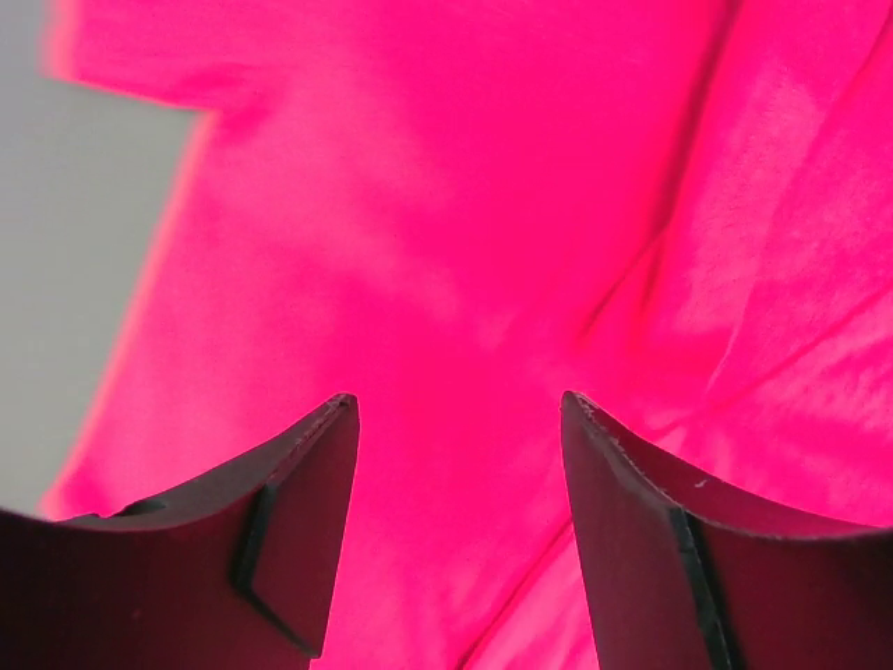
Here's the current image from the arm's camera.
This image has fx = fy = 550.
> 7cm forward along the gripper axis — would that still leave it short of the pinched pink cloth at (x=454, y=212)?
Yes.
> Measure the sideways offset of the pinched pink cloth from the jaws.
Left: 0.2cm.
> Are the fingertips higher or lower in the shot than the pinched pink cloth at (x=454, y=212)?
Lower.
